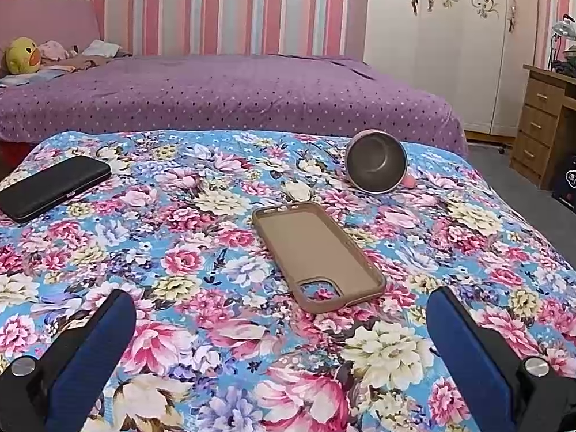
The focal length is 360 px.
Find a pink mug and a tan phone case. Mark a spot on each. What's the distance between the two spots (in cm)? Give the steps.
Pink mug: at (375, 170), depth ≈ 45.8 cm
Tan phone case: at (317, 256), depth ≈ 30.9 cm
Difference across the image ≈ 12.8 cm
Depth difference = 45.8 - 30.9 = 14.9 cm
Distance = sqrt(difference across the image^2 + depth difference^2) = sqrt(12.8^2 + 14.9^2) = 19.6 cm
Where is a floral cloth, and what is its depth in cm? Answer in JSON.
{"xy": [222, 380], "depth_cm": 19.0}
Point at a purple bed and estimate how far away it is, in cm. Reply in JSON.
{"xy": [210, 98], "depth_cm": 108.4}
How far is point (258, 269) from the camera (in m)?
0.291
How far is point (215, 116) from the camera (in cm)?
108.0
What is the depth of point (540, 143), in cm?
180.4
